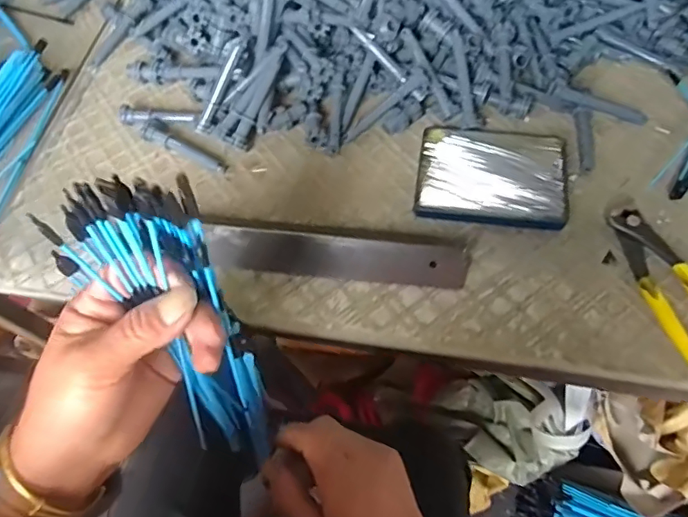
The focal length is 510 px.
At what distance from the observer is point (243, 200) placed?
471mm

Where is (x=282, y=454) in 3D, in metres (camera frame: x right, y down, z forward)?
(-0.040, 0.126, 0.328)

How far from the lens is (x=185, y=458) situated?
51.6 cm

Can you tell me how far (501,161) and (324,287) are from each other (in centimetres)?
19.6

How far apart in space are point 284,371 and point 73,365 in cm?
89.3

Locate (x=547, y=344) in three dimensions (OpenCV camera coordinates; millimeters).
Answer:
(154, 65, 386)

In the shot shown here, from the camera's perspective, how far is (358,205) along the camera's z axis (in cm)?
45.6

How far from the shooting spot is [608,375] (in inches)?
14.74

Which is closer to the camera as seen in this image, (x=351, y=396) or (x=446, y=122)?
(x=446, y=122)

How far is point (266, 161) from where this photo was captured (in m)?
0.487

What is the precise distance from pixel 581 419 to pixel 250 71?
0.747 m

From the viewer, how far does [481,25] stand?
1.662 feet

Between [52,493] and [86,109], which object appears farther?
[86,109]

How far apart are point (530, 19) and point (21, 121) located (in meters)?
0.522

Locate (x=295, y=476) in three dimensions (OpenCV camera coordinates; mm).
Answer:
(-30, 137, 323)

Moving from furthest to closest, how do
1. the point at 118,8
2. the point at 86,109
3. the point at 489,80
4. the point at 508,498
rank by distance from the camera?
the point at 508,498
the point at 118,8
the point at 86,109
the point at 489,80

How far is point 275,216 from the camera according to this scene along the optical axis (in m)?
0.460

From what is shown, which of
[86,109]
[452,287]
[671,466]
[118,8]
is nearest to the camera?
[452,287]

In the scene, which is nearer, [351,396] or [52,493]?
[52,493]

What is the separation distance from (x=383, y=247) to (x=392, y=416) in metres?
0.707

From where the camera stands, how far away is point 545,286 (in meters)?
0.408

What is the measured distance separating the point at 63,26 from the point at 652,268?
26.23 inches

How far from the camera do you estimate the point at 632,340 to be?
0.380 meters
